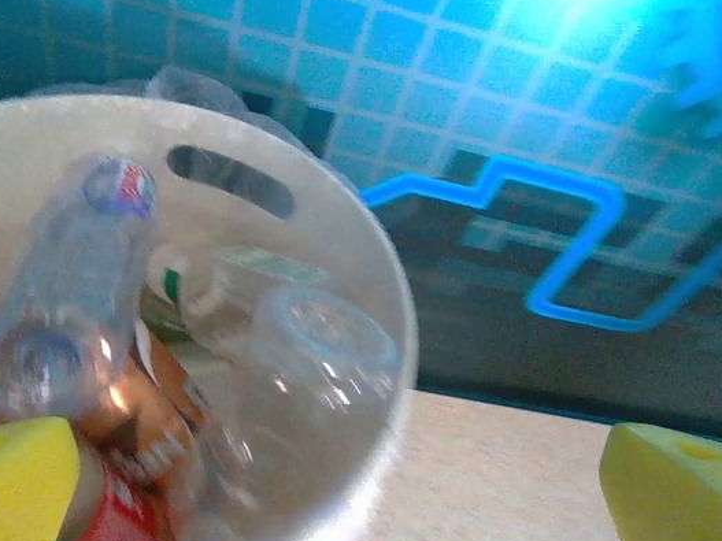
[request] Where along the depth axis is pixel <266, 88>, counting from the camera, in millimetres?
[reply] Depth: 341 mm.
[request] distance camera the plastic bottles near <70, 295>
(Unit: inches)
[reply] About 8.5 in from the camera.
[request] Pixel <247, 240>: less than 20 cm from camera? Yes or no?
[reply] no
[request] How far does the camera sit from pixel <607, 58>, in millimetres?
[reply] The camera is 327 mm from pixel <607, 58>.
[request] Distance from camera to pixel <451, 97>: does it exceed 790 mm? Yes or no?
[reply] no
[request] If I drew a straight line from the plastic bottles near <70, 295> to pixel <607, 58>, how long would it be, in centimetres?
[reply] About 32.5 cm.
